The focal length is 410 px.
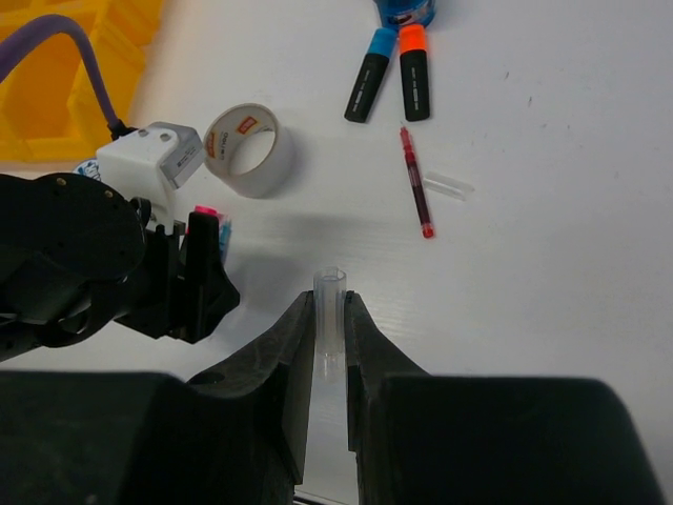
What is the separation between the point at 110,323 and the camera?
17.45 inches

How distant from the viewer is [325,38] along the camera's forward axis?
0.47 meters

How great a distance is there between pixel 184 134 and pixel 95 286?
0.12 meters

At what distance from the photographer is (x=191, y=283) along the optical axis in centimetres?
30.7

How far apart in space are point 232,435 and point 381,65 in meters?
0.43

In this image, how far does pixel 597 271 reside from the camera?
12.85 inches

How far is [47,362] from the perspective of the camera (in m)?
0.45

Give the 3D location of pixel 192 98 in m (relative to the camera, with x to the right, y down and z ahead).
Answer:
(-0.186, -0.184, 0.501)

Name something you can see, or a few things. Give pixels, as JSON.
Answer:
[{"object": "clear tube", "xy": [330, 279]}, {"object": "tape ring", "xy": [247, 147]}]

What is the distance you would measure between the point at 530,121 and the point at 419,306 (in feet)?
0.65

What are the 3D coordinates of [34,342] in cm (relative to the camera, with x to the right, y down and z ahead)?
(-17.1, 5.1, 22.4)

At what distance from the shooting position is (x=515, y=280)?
34.2 cm

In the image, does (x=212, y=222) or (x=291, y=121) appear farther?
(x=291, y=121)

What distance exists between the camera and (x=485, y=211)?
36.5 cm

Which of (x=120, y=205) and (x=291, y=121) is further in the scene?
(x=291, y=121)

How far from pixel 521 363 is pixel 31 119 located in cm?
61.2

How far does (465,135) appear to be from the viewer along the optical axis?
39.0 cm

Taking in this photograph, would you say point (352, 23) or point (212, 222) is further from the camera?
point (352, 23)
